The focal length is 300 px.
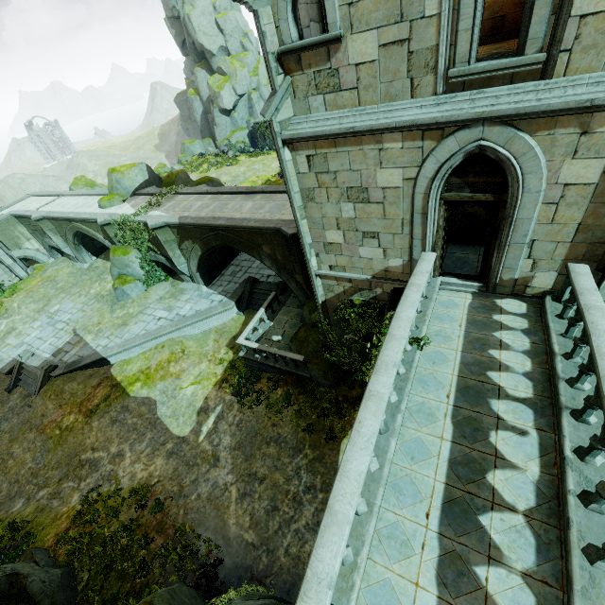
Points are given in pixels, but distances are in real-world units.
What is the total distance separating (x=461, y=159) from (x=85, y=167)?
89.2 meters

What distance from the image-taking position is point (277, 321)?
16.3 m

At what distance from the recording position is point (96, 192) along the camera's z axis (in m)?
24.7

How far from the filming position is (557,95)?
17.2 feet

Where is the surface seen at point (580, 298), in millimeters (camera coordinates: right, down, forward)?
(5259, -80, 5715)

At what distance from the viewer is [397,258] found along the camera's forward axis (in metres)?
9.02

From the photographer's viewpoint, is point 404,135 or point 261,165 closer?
point 404,135

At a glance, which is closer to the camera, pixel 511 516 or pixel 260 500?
pixel 511 516

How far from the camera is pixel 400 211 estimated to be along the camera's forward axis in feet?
26.1

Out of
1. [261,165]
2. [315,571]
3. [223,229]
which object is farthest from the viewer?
[261,165]

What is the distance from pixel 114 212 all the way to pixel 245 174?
1915 cm

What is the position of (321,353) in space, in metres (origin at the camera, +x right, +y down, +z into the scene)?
(0.87, 2.27, 13.58)

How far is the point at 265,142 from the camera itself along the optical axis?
4428 cm

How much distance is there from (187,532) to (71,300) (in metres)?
19.9

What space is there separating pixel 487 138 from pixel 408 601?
26.3ft

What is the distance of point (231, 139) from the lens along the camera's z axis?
146 feet

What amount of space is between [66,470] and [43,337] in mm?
10170

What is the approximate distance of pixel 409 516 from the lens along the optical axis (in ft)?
16.2

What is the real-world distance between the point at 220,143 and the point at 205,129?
23.5ft

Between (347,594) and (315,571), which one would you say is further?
(347,594)

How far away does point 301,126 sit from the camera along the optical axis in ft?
25.0

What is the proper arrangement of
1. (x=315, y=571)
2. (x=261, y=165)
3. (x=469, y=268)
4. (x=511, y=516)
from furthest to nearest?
(x=261, y=165)
(x=469, y=268)
(x=511, y=516)
(x=315, y=571)

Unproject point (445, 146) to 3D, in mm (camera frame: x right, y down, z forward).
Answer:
(3050, -3311, 6441)
